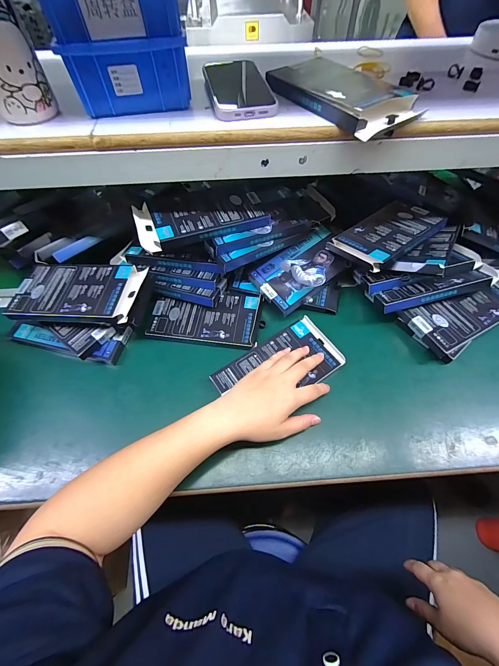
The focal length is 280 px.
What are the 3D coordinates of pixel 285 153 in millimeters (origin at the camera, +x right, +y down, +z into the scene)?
(44, -217, 342)

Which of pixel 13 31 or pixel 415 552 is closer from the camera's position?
pixel 13 31

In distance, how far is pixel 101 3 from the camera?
0.26 metres

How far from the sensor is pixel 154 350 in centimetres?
44.4

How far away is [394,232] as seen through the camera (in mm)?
449

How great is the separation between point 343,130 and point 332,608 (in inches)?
19.12

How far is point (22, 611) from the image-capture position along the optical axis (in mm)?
199

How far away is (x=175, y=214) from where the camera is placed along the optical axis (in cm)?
41.0

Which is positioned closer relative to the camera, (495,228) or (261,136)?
(261,136)

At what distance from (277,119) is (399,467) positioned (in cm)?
44.2

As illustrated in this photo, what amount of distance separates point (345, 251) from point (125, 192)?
15.45 inches

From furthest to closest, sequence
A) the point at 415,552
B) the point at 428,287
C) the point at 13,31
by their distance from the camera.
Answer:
the point at 415,552
the point at 428,287
the point at 13,31

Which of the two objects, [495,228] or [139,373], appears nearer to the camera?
[139,373]

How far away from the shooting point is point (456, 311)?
16.91 inches

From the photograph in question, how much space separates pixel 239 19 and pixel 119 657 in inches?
64.78

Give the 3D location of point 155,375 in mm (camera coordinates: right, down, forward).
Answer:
(-140, 64, 424)

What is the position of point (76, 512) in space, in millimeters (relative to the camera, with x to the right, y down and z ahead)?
(-172, 178, 281)

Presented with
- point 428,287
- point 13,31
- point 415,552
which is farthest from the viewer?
point 415,552

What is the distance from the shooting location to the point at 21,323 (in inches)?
17.38

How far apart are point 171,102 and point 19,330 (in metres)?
0.39

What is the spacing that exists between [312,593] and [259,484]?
111 mm

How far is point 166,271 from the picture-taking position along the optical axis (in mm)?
455

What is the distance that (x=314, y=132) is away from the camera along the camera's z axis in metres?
0.33
